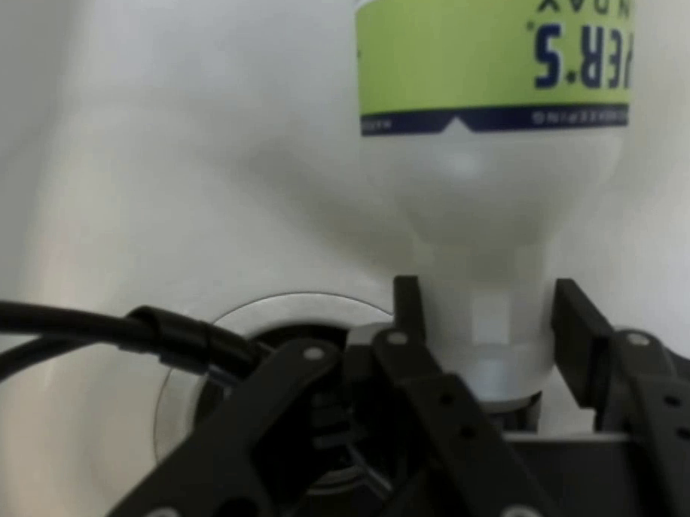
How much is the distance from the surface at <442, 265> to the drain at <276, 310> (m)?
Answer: roughly 0.078 meters
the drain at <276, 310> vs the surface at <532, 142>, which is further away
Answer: The drain at <276, 310>, it's more distant.
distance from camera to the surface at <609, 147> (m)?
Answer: Maybe 0.123 meters.
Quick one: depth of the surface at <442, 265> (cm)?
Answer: Around 14.1 centimeters.
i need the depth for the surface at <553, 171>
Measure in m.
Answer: Approximately 0.119 meters.
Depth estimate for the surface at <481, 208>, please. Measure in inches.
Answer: 4.9 inches or so.
